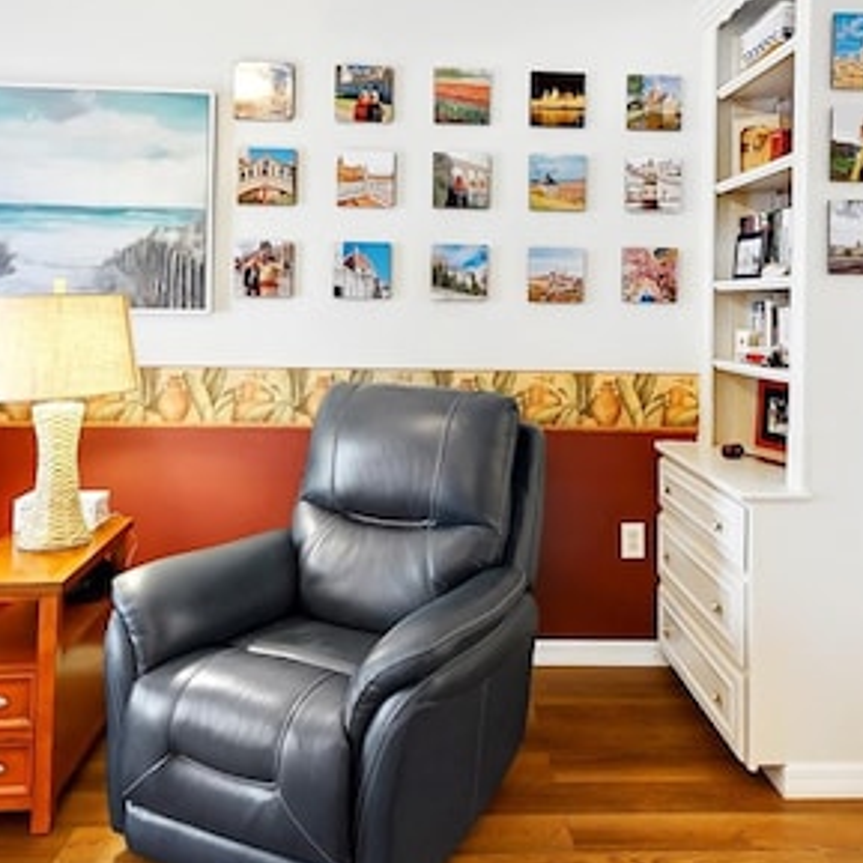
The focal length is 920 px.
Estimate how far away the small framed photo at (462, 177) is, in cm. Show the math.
Opposite edges: (432, 180), (493, 180)
Physical size ≈ 21.8 cm
Size in pixels = 493 - 432 = 61 px
Depth = focal length * physical size / size in pixels = 920 * 21.8 / 61 = 328.8 cm
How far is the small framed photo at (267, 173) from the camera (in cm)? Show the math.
Opposite edges: (236, 177), (299, 177)
Physical size ≈ 21.9 cm
Size in pixels = 299 - 236 = 63 px
Depth = focal length * physical size / size in pixels = 920 * 21.9 / 63 = 319.8 cm
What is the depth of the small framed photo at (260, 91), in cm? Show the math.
Opposite edges: (231, 91), (297, 91)
Physical size ≈ 22.9 cm
Size in pixels = 297 - 231 = 66 px
Depth = focal length * physical size / size in pixels = 920 * 22.9 / 66 = 319.2 cm
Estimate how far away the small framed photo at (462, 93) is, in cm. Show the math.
Opposite edges: (432, 95), (493, 95)
Physical size ≈ 21.5 cm
Size in pixels = 493 - 432 = 61 px
Depth = focal length * physical size / size in pixels = 920 * 21.5 / 61 = 324.3 cm
